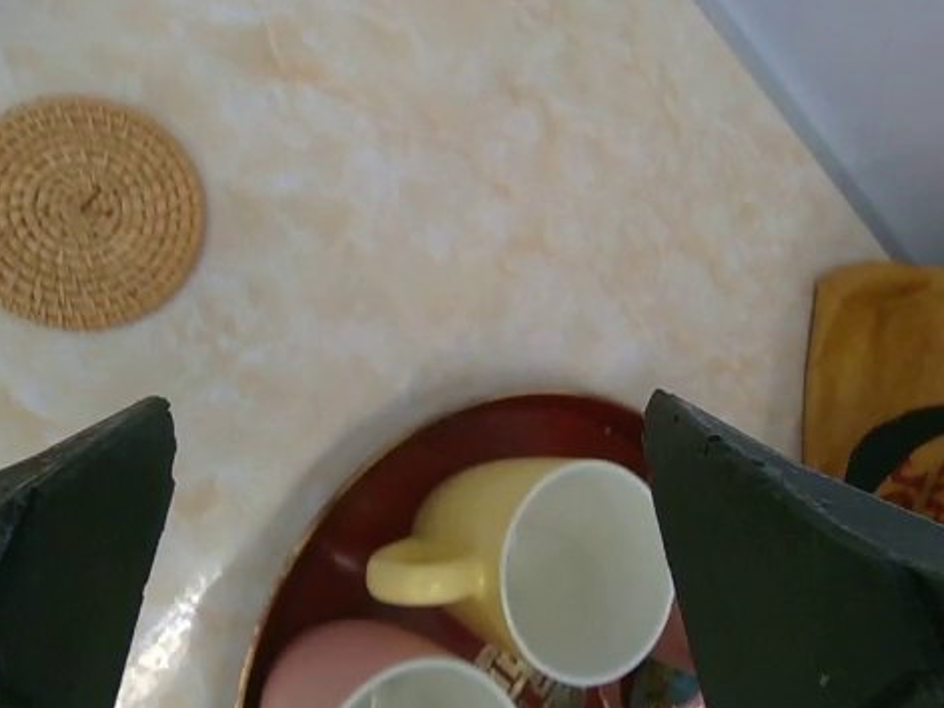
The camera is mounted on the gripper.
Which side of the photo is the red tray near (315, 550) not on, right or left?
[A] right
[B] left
[A]
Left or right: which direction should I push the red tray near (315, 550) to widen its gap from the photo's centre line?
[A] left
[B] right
[A]
